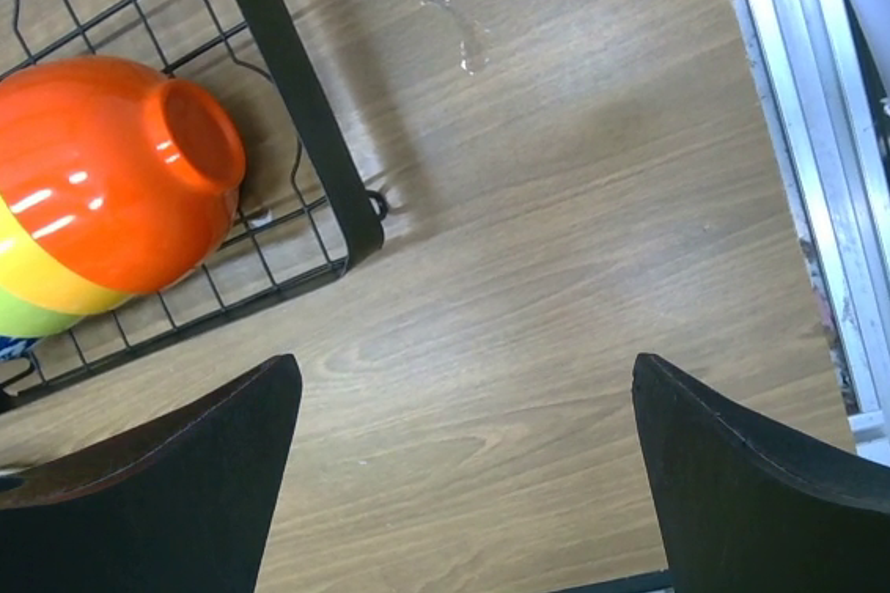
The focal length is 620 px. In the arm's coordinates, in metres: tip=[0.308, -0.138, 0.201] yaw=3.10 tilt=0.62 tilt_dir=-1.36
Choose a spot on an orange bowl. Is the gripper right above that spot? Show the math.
Orange bowl: pixel (115, 169)
Spot straight below the gripper: (539, 231)
Error right in the image ≈ -0.161 m
Error up in the image ≈ 0.041 m
Image right, in the arm's axes = (cos(yaw), sin(yaw)) = (cos(3.10), sin(3.10)) = (-0.999, 0.042)
Image up, in the arm's axes = (-sin(yaw), cos(yaw)) = (-0.042, -0.999)
Move = error right · image right + error up · image up = -0.161 · (-0.999, 0.042) + 0.041 · (-0.042, -0.999) = (0.159, -0.048) m
New position = tip + move = (0.308, -0.138) + (0.159, -0.048) = (0.467, -0.186) m
Length of the move = √(0.159² + (-0.048)²) = 0.166 m
Lined up (within 0.02 m)? 0.166 ≥ 0.02, so no
